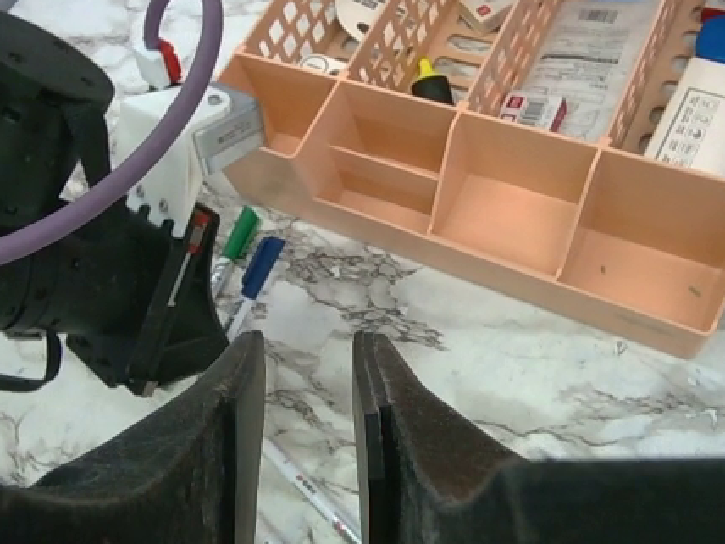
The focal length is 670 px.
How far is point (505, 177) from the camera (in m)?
0.42
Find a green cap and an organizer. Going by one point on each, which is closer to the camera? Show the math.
Green cap: at (244, 229), depth ≈ 47.6 cm
Organizer: at (610, 238), depth ≈ 41.5 cm
Compare the depths: 41.5 < 47.6
Answer: organizer
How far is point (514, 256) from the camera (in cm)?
40.0
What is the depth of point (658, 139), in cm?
39.5
